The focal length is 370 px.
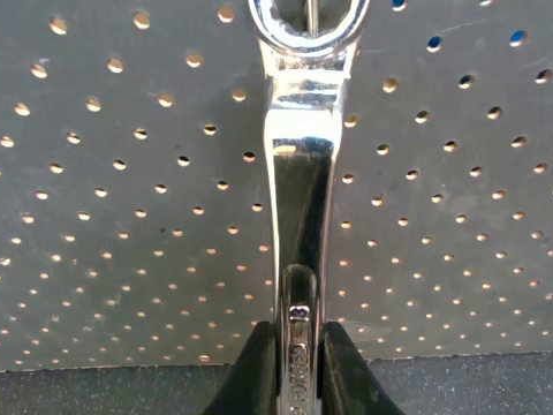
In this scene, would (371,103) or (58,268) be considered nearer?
(371,103)

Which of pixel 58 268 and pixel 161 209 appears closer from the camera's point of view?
pixel 161 209

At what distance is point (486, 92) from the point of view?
0.417 feet

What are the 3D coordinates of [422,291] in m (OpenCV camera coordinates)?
(0.081, 0.046, 0.203)

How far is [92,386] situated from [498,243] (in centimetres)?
27.2

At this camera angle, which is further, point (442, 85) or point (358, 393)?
point (442, 85)

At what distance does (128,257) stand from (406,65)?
0.498 ft

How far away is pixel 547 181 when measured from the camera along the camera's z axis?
0.151 meters

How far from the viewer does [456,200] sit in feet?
0.521

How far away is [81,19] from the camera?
0.377 feet

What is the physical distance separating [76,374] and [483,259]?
275 mm

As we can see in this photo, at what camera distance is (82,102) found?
0.133 metres

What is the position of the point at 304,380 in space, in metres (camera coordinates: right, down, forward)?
(0.006, 0.039, 0.084)

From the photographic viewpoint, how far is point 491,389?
0.236 metres

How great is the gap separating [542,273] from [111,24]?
0.224 m

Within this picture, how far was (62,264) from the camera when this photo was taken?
0.192 meters

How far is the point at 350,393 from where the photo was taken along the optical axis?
6.3 cm
